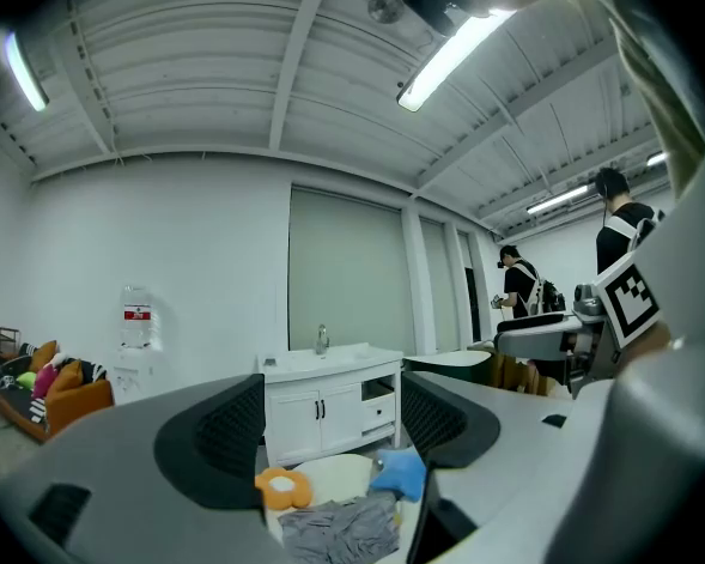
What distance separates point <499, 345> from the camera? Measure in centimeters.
I'd say 15.4 centimeters.
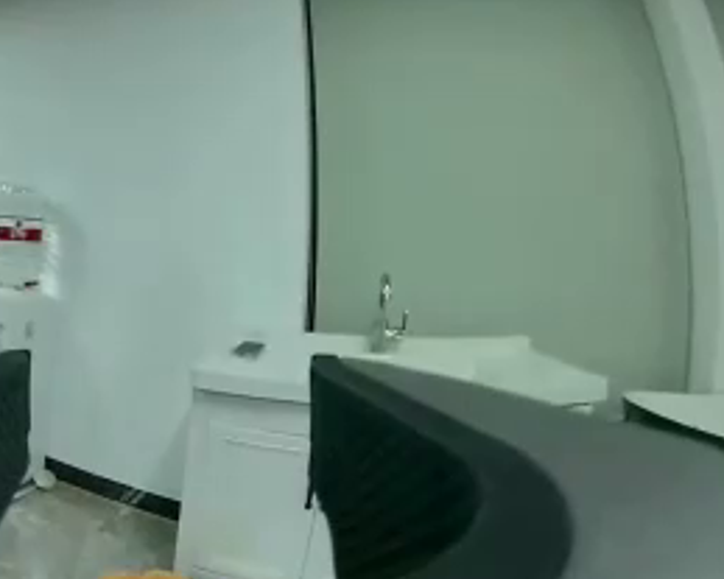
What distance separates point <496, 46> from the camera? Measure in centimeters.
I'd say 161.2 centimeters.
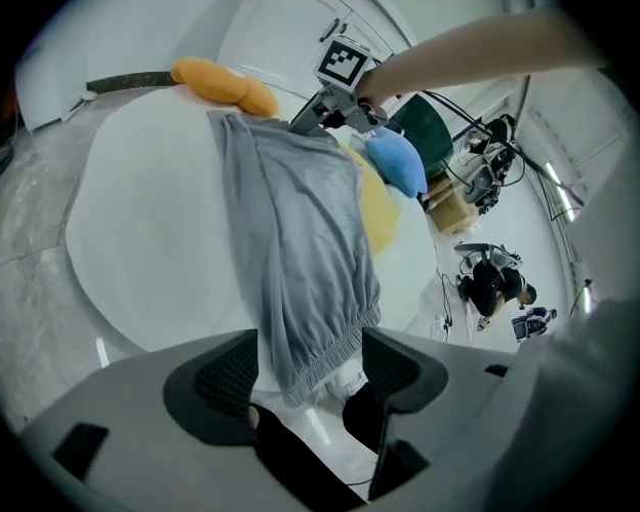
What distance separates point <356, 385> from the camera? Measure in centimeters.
I'd say 36.7 centimeters.
